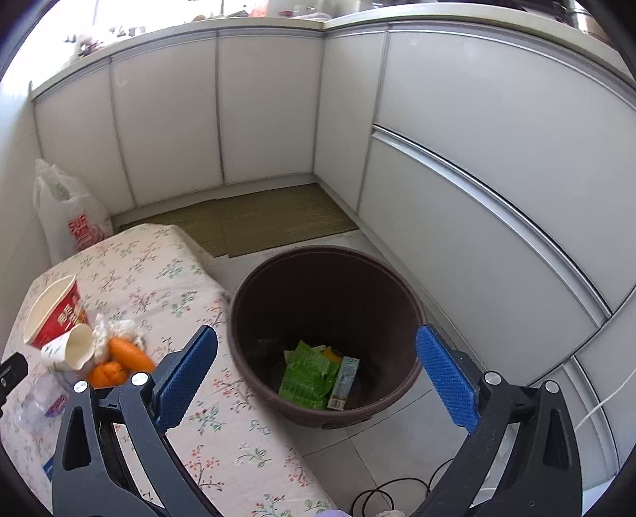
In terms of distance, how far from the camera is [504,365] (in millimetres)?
386

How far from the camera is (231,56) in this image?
0.610 meters

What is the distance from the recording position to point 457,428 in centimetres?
41.1

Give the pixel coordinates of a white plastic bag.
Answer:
(66,211)

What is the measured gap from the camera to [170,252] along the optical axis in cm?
40.2

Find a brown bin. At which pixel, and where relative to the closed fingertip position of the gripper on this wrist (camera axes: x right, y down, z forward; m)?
(324, 334), offset (0.013, 0.129, 0.398)

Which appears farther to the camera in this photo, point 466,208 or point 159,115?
point 159,115

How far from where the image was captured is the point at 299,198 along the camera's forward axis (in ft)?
3.517

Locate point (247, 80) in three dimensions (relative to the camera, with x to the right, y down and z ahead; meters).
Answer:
(-0.261, -0.663, 0.701)

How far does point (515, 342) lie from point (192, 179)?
1.171 m

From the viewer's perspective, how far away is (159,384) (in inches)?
2.43

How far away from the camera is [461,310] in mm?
504

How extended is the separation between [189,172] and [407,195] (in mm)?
818

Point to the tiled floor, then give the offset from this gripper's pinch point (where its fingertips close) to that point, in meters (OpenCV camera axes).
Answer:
[382, 457], offset (0.134, 0.381, 0.249)

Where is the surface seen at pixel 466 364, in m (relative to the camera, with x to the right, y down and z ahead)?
(0.055, 0.039, 0.073)

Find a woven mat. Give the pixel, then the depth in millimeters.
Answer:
[254, 223], 917 millimeters

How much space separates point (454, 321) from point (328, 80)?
3.010 ft

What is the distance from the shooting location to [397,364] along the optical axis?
1.089ft

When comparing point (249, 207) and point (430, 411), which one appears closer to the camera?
point (430, 411)

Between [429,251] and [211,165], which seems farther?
[211,165]

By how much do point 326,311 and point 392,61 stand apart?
0.644 meters
